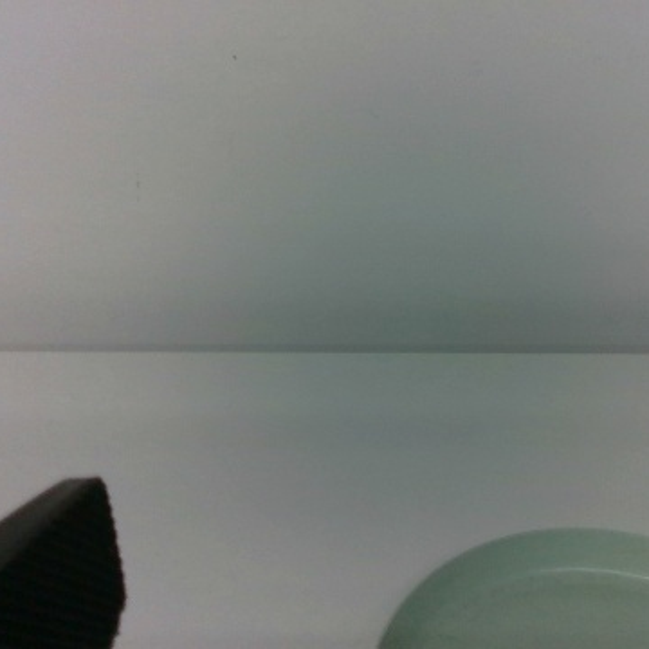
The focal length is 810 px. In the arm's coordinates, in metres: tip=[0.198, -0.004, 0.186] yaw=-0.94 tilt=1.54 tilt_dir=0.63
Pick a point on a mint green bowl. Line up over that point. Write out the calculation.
Mint green bowl: at (557, 588)
Spot straight below the gripper: below the picture
Error right in the picture ≈ 0.067 m
Error up in the picture ≈ 0.224 m
Picture right, in the arm's axes = (cos(yaw), sin(yaw)) = (cos(-0.94), sin(-0.94)) = (0.590, -0.808)
Picture up, in the arm's axes = (-sin(yaw), cos(yaw)) = (0.808, 0.590)
Move = error right × picture right + error up × picture up = 0.067 × (0.590, -0.808) + 0.224 × (0.808, 0.590) = (0.221, 0.078) m
Target = tip + move = (0.198, -0.004) + (0.221, 0.078) = (0.419, 0.074) m
Distance to move = √(0.221² + 0.078²) = 0.234 m
Lined up before moving (within 0.02 m)? 0.234 ≥ 0.02, so no
